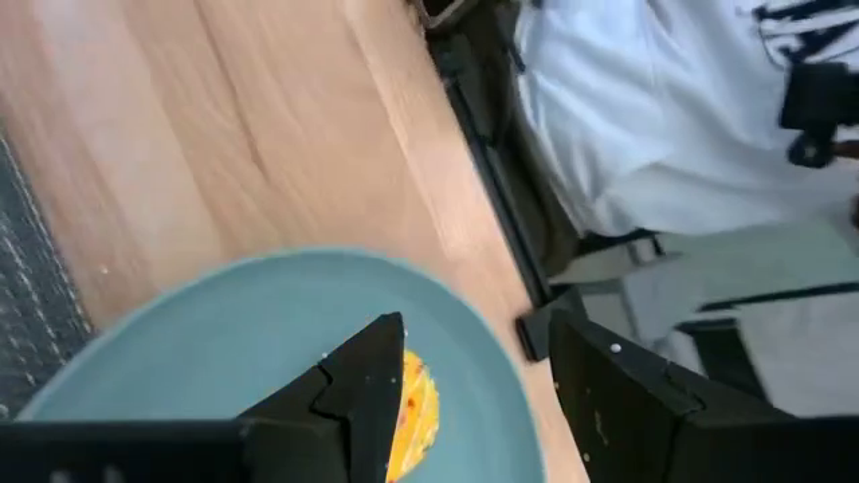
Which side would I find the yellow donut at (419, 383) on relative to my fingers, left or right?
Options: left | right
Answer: left
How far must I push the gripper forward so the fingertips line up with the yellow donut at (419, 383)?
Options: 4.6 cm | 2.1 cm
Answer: 4.6 cm
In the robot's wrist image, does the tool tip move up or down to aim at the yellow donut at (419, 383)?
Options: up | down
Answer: down
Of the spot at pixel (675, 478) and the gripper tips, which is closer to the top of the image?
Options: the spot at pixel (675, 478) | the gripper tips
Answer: the gripper tips
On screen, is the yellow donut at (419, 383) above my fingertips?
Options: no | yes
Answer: no
